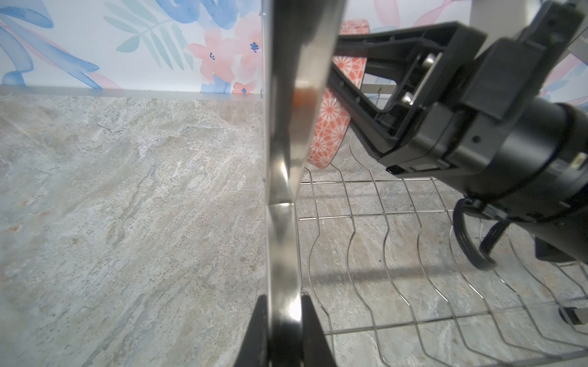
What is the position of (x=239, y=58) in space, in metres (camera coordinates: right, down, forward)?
(-0.079, -0.191, 0.326)

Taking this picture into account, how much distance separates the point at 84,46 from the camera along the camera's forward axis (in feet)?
0.971

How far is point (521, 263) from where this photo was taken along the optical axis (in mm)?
245

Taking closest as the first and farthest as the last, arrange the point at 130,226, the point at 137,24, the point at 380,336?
1. the point at 380,336
2. the point at 130,226
3. the point at 137,24

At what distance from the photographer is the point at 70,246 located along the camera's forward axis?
209 millimetres

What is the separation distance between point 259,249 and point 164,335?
0.107 metres

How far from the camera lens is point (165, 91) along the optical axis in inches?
13.71

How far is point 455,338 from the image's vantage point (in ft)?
0.659

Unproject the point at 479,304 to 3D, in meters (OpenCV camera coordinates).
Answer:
(0.202, 0.115, 0.218)

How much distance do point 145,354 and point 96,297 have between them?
70 millimetres

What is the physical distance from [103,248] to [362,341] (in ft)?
0.887

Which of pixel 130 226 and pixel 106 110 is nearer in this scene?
pixel 130 226

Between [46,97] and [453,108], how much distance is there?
1.598 feet

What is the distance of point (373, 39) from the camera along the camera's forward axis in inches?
5.07

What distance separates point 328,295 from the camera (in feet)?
0.686

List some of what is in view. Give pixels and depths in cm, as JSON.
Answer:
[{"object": "pink-patterned bowl", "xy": [331, 127], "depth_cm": 14.6}]

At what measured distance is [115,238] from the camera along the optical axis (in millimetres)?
217

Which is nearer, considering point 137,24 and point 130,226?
point 130,226
